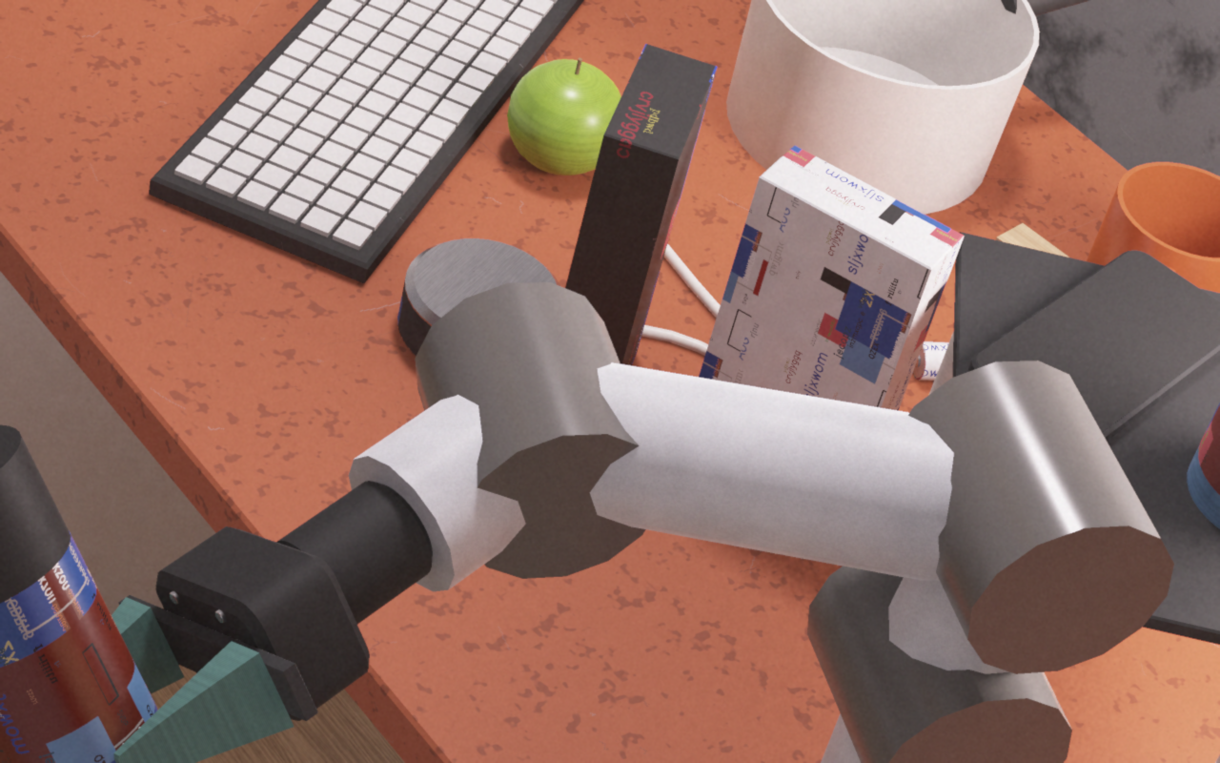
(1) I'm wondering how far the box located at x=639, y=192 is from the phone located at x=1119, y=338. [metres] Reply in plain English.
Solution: I get 0.24 metres.
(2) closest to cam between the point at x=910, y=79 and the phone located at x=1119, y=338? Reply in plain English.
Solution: That would be the phone located at x=1119, y=338.
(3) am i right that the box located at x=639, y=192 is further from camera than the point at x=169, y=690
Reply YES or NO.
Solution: NO
